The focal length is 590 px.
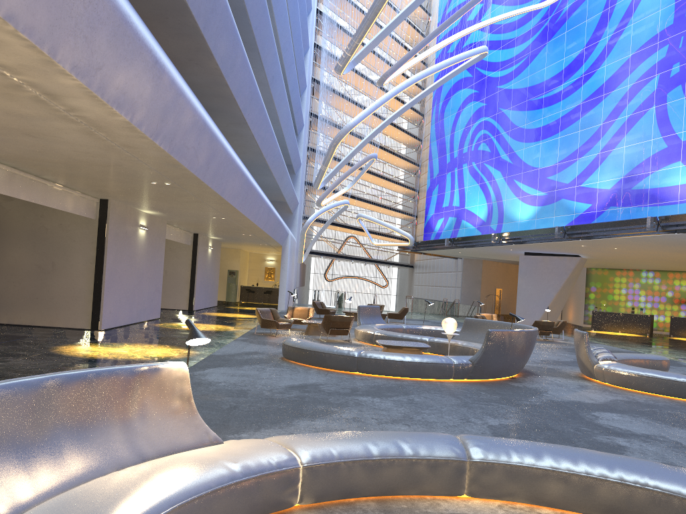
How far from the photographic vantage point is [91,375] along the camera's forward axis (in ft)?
12.3

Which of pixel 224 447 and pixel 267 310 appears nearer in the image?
pixel 224 447

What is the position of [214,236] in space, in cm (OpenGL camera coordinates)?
(-602, 191, -2786)

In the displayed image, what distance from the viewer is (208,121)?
10.3 metres

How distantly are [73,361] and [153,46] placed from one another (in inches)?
228

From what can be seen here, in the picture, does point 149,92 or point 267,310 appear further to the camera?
point 267,310

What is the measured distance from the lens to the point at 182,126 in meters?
9.04

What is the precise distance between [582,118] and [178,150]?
2281 centimetres

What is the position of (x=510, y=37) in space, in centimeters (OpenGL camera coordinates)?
(931, 1339, -3307)

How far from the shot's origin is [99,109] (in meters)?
6.81

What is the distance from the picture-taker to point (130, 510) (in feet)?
10.0

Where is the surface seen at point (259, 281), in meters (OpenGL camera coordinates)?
(-6.06, -0.30, -43.14)

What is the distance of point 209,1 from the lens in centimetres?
1028

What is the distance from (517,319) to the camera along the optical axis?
1171 cm

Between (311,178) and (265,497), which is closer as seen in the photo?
(265,497)

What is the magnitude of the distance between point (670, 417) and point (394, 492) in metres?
6.07

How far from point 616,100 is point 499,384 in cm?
1925

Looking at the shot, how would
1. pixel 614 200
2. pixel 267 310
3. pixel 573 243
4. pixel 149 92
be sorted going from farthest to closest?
pixel 573 243, pixel 614 200, pixel 267 310, pixel 149 92

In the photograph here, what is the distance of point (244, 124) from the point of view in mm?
19776

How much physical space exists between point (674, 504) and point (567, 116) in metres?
26.9

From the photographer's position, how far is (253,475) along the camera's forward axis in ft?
12.8

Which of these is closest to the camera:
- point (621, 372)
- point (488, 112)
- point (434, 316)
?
point (621, 372)

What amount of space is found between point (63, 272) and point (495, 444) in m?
13.7
